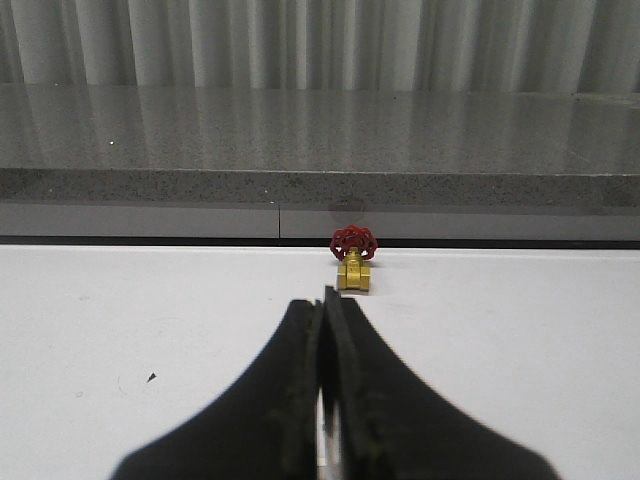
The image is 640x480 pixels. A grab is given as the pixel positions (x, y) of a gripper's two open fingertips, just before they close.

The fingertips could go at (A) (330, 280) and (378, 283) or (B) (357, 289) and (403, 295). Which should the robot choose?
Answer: A

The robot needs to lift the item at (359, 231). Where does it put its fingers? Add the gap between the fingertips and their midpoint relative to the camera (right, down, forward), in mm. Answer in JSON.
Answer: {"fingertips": [[330, 269], [385, 284]], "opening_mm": 64, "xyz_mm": [39, 63, 522]}

